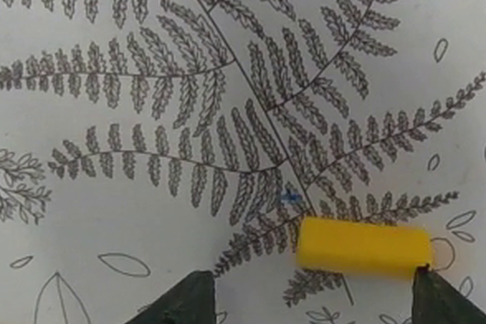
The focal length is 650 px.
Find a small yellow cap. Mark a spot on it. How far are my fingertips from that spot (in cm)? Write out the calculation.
Where the fingertips would meet: pixel (313, 284), depth ≈ 14.9 cm
Small yellow cap: pixel (339, 247), depth ≈ 15.1 cm
Ahead = object depth - fingertip depth = 15.1 - 14.9 = 0.2 cm
Right of the fingertips ≈ 0.6 cm
Down from the fingertips ≈ -0.8 cm
Total distance = √(ahead² + right² + down²) = √(0.2² + 0.6² + (-0.8)²) = 1.0 cm
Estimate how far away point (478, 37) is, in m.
0.143
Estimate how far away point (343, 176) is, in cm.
15.2
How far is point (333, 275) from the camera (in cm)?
16.0
